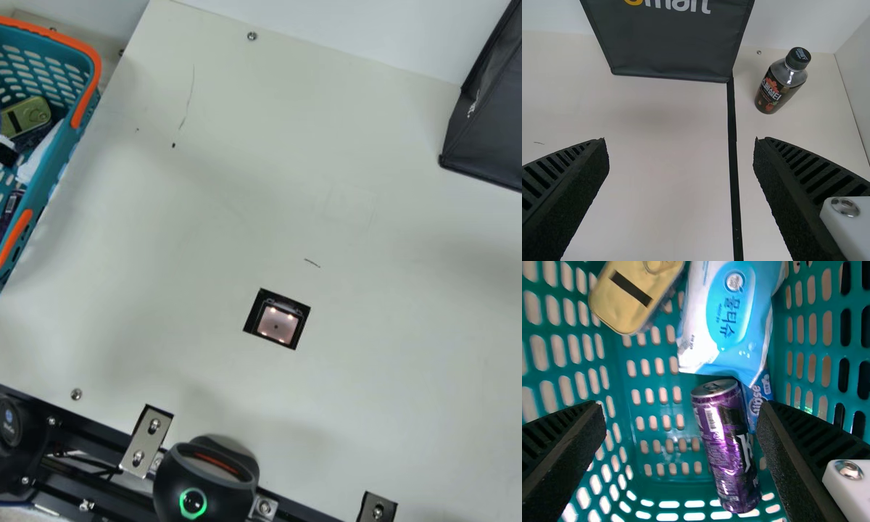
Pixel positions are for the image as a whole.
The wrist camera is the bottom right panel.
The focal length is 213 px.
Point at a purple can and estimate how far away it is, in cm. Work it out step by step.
Pixel: (726, 446)
Edges: (705, 452), (750, 441)
Size in pixels = √((750 − 705)² + (452 − 441)²) = 46 px
True size ≈ 5.0 cm
Distance = focal length × true size ÷ size in pixels = 213 × 5.0 ÷ 46 = 23.2 cm
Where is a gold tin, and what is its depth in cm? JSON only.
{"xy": [635, 293], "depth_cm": 19.2}
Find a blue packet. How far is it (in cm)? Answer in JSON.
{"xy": [758, 396], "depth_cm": 24.2}
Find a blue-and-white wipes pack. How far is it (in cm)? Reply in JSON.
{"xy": [731, 315], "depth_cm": 19.9}
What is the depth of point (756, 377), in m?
0.223
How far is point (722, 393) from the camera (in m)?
0.212
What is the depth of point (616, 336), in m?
0.247
